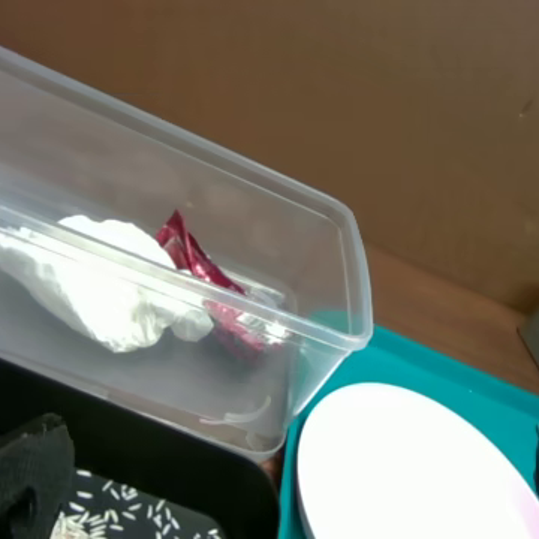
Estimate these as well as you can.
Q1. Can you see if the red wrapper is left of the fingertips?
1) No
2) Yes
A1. 2

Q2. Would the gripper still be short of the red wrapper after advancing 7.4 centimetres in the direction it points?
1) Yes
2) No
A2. 1

